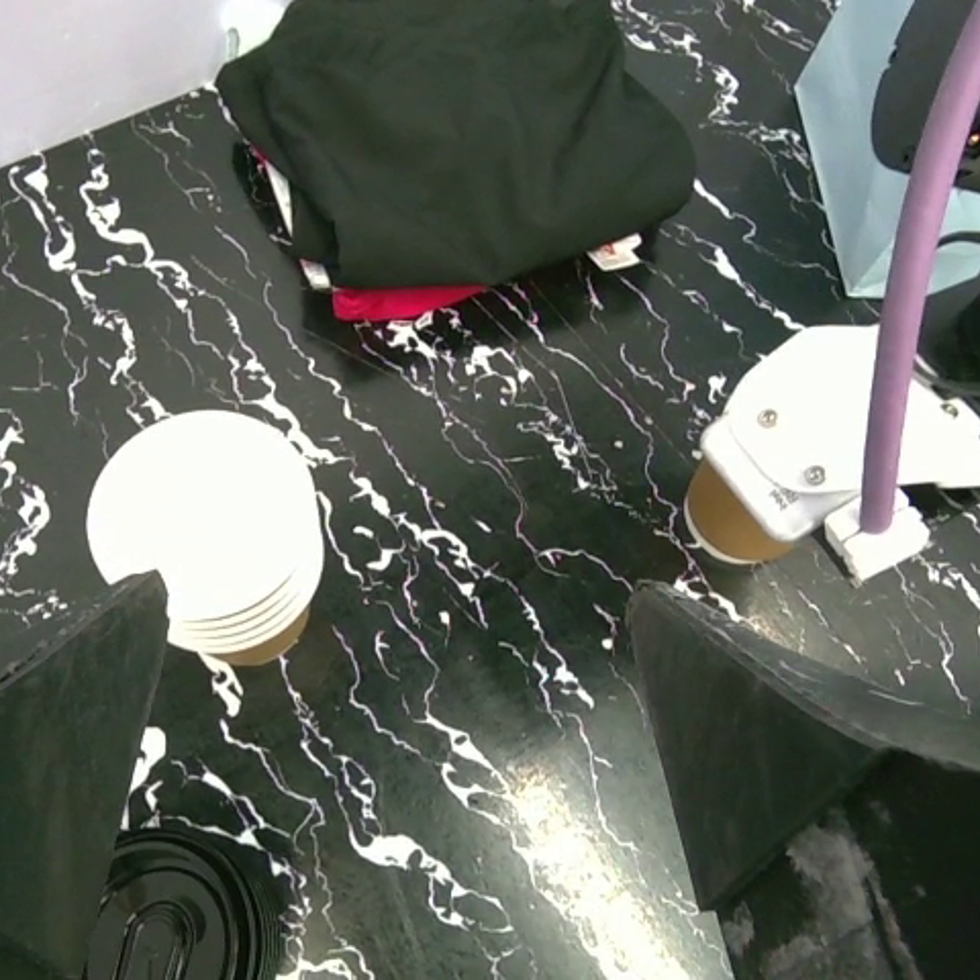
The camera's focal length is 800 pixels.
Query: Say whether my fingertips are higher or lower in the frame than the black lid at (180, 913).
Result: higher
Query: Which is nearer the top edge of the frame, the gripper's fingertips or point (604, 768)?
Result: the gripper's fingertips
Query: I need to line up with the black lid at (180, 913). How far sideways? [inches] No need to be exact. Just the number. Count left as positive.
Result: 4
